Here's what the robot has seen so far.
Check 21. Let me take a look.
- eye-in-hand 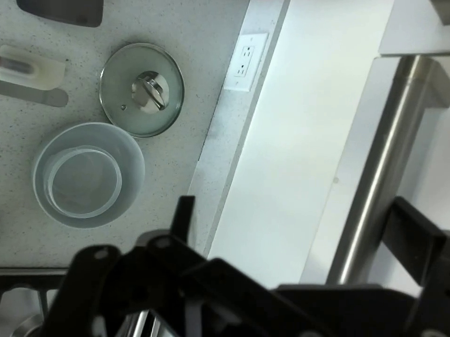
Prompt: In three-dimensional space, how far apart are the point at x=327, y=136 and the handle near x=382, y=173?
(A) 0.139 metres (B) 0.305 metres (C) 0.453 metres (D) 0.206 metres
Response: C

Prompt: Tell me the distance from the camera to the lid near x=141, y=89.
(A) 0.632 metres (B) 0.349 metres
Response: A

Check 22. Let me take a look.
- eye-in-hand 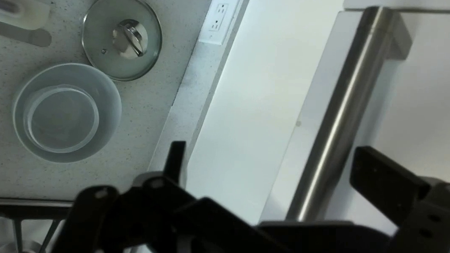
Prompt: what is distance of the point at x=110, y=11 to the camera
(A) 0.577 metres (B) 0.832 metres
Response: A

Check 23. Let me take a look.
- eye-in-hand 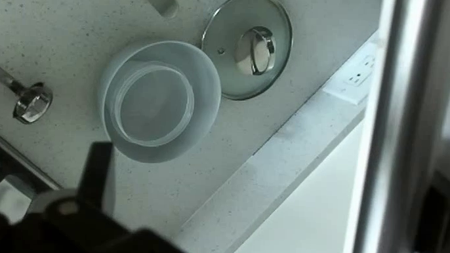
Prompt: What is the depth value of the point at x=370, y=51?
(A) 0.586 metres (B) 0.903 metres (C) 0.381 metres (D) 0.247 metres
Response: B

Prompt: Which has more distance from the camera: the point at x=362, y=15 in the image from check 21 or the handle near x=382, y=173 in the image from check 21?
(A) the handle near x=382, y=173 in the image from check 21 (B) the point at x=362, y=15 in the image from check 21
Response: B

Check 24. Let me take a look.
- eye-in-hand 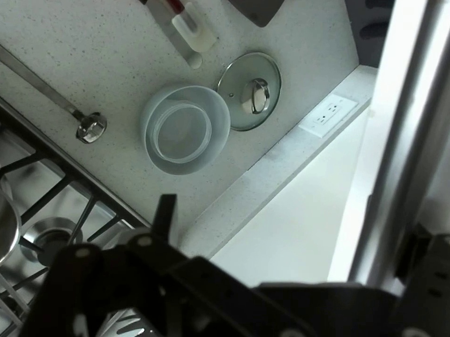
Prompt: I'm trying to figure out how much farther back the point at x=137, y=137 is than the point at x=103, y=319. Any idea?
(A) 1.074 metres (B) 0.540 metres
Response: B

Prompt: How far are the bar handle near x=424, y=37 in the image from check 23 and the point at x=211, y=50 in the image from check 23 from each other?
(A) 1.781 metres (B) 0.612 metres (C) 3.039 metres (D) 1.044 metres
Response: B

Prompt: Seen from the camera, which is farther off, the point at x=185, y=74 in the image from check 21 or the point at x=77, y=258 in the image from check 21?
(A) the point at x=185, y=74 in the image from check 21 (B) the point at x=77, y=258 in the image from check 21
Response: A

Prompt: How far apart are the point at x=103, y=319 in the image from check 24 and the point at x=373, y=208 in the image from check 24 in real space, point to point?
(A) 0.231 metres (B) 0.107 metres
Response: B

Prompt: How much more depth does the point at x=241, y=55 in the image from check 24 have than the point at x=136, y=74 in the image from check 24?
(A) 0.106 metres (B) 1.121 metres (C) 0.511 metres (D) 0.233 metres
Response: A

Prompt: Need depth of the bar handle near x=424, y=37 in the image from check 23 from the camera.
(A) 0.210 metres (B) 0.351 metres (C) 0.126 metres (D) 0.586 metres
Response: C

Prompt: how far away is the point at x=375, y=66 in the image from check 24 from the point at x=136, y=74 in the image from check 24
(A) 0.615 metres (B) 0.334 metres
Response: A

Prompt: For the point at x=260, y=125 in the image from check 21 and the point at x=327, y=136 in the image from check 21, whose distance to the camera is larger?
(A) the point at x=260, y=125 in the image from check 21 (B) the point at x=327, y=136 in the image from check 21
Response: A

